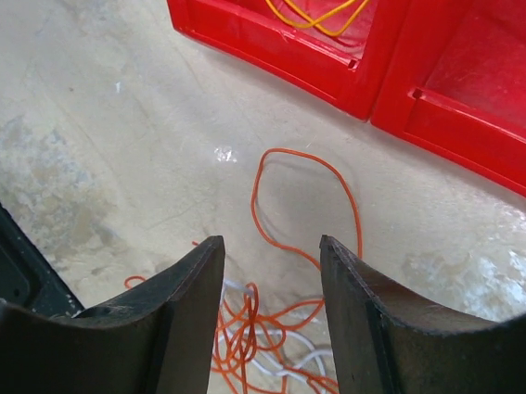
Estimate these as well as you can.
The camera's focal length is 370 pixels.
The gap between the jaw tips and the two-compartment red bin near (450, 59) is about 5 inches.
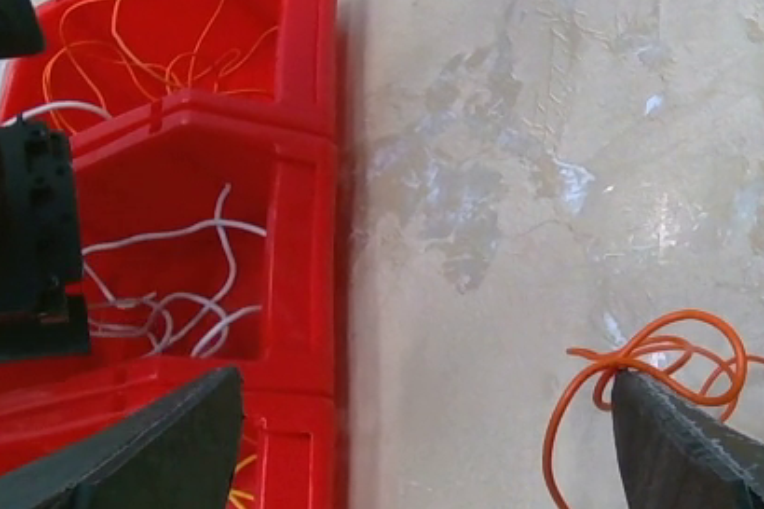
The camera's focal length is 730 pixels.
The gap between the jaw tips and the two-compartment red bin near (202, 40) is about 13 inches.
